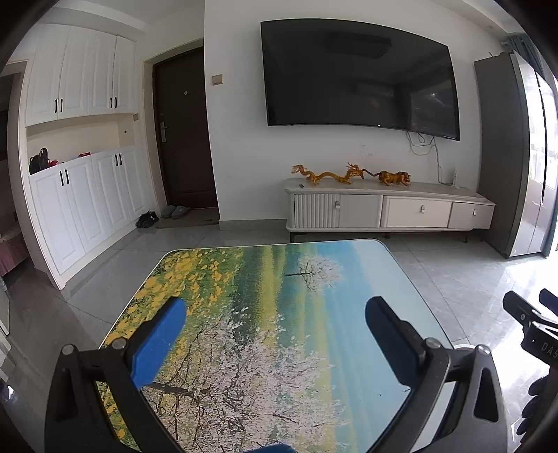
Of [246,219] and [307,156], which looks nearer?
[307,156]

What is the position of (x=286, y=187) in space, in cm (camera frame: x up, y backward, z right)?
(29.5, -132.2, 6.4)

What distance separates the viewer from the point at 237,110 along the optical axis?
1.374 meters

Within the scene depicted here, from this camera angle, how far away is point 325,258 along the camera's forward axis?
47.2 cm

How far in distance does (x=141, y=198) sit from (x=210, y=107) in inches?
55.06

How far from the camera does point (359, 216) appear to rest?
131.8 cm

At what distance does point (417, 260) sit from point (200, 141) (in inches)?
90.05

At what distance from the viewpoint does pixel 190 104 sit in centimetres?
190.0

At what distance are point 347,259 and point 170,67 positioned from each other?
2.762m

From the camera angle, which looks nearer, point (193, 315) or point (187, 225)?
point (193, 315)

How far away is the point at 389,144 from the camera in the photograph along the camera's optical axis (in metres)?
1.340

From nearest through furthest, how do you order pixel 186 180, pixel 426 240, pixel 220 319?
pixel 220 319 < pixel 426 240 < pixel 186 180

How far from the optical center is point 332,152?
1.412 m

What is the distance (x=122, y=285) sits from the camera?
1.172 m

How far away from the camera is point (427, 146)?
1287mm

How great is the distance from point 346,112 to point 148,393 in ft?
5.312

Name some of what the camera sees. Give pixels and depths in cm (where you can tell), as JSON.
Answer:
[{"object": "table", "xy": [279, 278], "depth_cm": 42.2}, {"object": "white cupboards", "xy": [87, 194]}]

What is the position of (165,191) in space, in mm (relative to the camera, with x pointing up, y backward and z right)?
(542, -2391, -1386)
